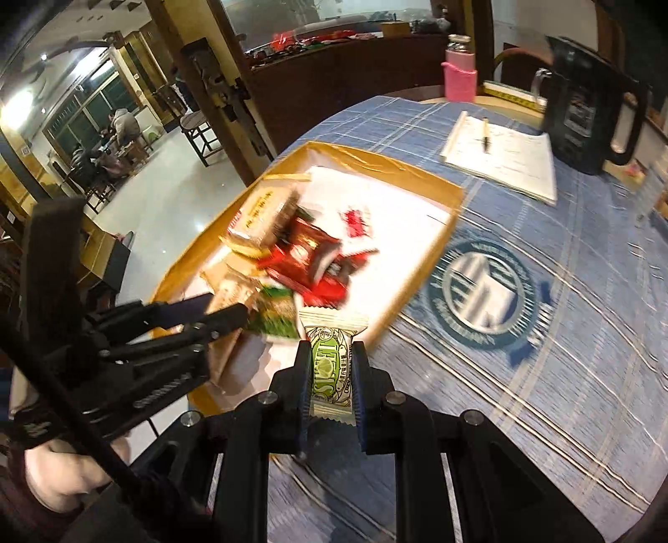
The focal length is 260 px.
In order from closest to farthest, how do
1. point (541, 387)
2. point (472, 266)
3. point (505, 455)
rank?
point (505, 455)
point (541, 387)
point (472, 266)

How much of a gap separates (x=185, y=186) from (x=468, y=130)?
7.916ft

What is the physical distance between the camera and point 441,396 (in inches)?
6.88

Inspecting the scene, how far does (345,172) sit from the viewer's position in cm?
32.0

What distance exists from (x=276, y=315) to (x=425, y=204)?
0.196m

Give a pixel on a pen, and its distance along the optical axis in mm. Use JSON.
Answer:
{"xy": [486, 135], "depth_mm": 315}

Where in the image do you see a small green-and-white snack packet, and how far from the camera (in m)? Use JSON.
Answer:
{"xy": [331, 368], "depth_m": 0.114}

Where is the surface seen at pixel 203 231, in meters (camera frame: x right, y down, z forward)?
(-0.152, -0.061, 0.278)

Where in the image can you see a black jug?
[589, 104]

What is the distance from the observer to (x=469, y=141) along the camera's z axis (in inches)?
12.33

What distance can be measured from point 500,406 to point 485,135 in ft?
1.280

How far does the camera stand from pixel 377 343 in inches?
8.18

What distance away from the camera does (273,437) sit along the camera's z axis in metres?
0.065

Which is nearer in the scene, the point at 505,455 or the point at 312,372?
the point at 505,455

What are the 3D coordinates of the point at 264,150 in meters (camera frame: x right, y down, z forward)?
(-0.358, -0.710, 1.237)

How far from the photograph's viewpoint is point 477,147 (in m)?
0.305

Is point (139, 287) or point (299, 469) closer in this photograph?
point (299, 469)

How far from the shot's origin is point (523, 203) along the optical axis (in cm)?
24.6

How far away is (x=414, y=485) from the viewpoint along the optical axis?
43mm

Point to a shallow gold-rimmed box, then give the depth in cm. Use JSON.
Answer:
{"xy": [417, 171], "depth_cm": 24.5}

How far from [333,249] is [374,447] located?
201 millimetres

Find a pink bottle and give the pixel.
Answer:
(459, 70)

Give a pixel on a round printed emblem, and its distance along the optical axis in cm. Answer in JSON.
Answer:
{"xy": [484, 292], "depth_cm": 20.7}
